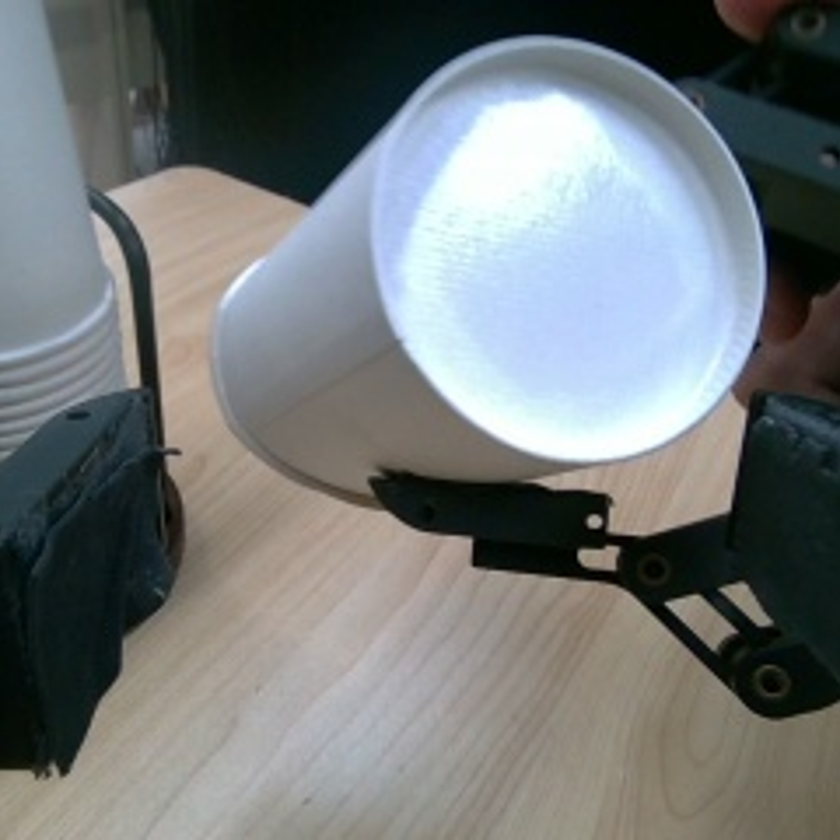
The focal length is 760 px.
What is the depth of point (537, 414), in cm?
10.3
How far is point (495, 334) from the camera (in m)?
0.104
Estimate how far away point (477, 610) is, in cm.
28.8
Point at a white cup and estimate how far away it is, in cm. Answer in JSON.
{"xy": [488, 327], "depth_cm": 10.4}
